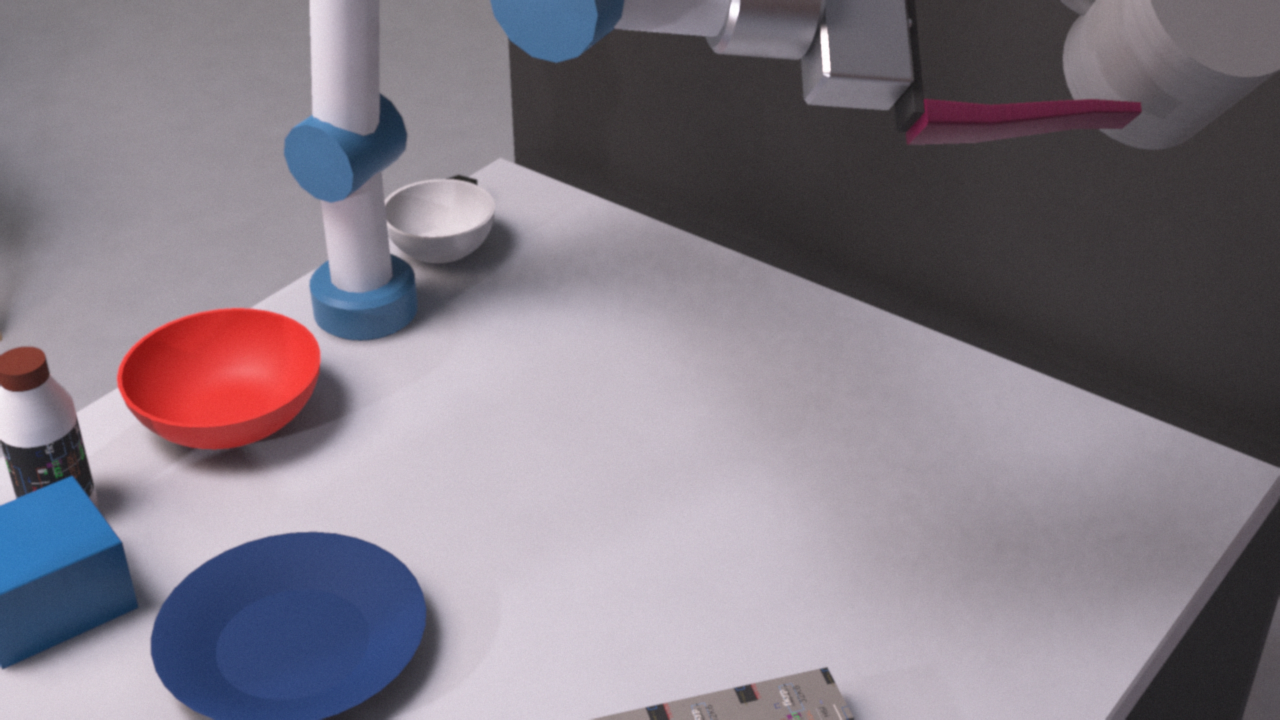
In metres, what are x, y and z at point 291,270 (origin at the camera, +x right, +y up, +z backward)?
(-0.571, 0.147, -2.803)

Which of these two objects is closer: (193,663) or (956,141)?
(956,141)

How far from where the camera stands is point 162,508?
1123 millimetres

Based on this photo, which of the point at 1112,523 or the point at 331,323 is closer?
the point at 1112,523

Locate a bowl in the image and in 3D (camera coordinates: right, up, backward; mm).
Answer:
[439,219], at (-164, 115, -1395)

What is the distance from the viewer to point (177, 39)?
3495mm

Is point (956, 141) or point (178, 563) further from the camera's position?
point (178, 563)

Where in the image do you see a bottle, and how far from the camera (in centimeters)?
(39,426), 105.5 centimeters

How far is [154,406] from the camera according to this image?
3.898ft

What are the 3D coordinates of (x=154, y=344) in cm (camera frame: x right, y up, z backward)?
(-34.3, 1.1, -120.6)

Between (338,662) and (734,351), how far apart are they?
40.1 cm

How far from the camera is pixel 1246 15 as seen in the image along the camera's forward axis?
851mm

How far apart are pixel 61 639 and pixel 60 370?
1655 mm

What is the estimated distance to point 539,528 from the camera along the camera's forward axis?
3.630 feet

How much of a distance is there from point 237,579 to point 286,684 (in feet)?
0.296

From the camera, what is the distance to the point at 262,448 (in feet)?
3.848

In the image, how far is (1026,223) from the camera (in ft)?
4.016

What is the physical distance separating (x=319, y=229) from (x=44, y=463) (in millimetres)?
1865

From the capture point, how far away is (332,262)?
1.259 meters
